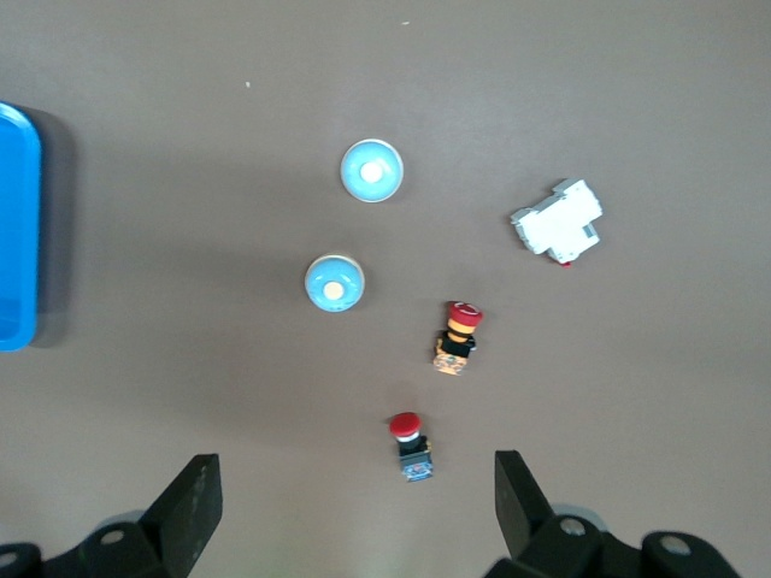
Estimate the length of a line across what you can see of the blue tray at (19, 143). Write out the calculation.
Actual span ≈ 24.9 cm
Edges: (20, 112), (20, 348)
Span in pixels = 348 - 112 = 236 px
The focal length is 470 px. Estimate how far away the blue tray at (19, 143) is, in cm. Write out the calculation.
Distance from the camera = focal length × actual span / span in pixels = 470 × 24.9 / 236 = 49.6 cm
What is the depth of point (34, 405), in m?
0.566
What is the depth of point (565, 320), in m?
0.538
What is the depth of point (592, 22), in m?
0.452
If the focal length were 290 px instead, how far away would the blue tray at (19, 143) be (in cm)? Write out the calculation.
Distance from the camera = focal length × actual span / span in pixels = 290 × 24.9 / 236 = 30.6 cm
